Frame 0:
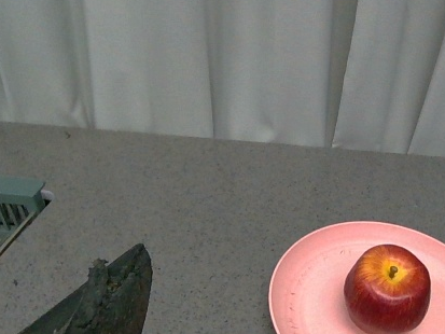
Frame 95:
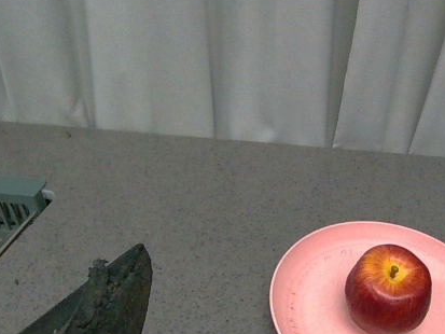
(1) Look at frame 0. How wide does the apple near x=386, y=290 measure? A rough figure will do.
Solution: 74 millimetres
